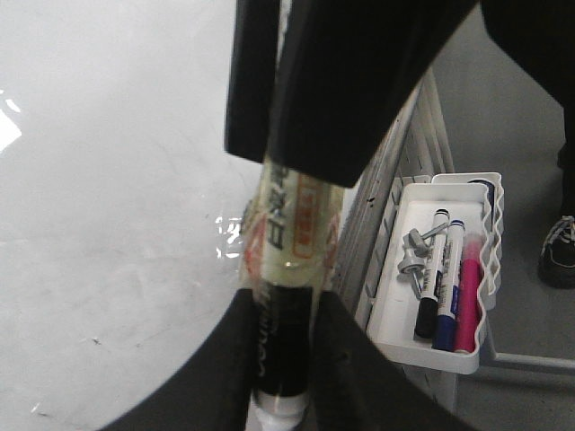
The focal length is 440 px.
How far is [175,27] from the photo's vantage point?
0.287m

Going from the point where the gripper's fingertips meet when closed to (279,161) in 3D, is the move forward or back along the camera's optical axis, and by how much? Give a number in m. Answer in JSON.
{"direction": "back", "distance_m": 0.018}

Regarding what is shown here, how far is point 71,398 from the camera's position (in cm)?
15.9

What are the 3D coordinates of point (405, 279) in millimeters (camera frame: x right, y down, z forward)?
(114, 80, 432)

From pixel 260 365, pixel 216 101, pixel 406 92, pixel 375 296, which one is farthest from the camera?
pixel 375 296

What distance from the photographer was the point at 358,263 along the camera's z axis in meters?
0.245

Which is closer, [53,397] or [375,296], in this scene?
[53,397]

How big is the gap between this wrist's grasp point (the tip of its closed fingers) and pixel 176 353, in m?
0.085

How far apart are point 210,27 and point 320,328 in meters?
0.257

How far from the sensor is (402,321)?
1.315ft

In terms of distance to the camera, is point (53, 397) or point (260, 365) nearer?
point (260, 365)

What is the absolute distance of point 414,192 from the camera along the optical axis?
0.517m

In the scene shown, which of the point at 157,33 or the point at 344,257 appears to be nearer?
the point at 344,257

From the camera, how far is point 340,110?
0.088m

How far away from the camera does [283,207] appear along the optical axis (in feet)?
0.335

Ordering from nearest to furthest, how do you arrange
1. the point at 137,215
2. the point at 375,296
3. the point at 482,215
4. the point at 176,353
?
1. the point at 176,353
2. the point at 137,215
3. the point at 375,296
4. the point at 482,215

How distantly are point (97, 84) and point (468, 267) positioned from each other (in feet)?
1.115

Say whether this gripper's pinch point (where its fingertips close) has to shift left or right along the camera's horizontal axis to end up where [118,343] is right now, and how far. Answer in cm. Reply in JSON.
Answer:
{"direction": "left", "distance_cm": 6.6}

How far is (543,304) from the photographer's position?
112.8 centimetres

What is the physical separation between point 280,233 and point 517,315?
4.004 feet

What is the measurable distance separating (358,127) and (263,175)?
0.093ft

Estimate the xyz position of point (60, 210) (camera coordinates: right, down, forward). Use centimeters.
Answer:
(-9.8, 0.5, 19.1)

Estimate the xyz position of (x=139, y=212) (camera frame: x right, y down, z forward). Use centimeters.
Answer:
(-6.9, 0.7, 20.7)

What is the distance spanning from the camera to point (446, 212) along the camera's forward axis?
476 millimetres

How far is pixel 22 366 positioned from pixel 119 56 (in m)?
0.169

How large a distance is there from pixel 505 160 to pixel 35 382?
5.072 feet

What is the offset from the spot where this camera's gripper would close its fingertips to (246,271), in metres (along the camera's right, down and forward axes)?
(-0.011, -0.014, 0.000)
